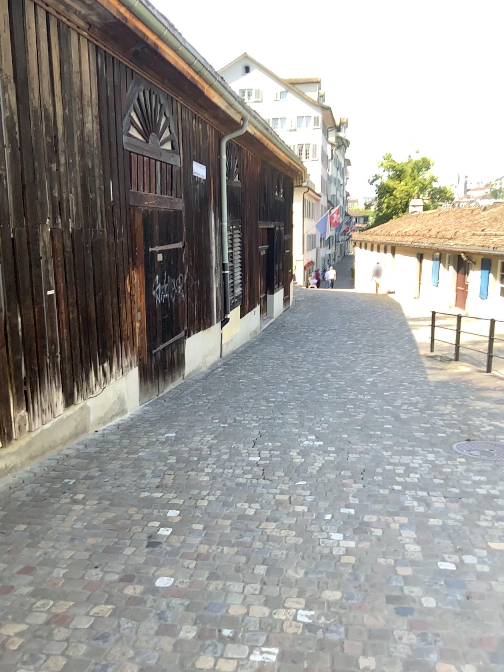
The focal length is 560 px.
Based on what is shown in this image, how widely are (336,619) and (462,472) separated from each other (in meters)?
2.54

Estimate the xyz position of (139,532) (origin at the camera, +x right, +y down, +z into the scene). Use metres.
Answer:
(-0.72, 1.26, 3.53)

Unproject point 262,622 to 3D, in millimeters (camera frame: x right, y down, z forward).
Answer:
(44, 1328, 2576)

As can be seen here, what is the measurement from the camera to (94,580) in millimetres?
2945

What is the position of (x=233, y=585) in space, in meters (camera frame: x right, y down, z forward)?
(-0.10, 1.31, 2.91)

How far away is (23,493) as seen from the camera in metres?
4.19

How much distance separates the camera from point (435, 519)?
3.74 meters

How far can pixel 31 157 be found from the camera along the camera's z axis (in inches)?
185

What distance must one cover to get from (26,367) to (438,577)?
11.6 feet

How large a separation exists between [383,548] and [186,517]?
51.8 inches

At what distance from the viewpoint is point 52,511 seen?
12.7 feet

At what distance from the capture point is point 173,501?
13.3 ft

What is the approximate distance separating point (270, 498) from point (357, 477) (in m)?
0.84

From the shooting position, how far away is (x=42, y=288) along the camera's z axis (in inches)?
192

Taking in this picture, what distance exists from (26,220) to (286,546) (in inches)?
130

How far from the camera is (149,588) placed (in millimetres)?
2873

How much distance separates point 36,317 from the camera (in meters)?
4.82
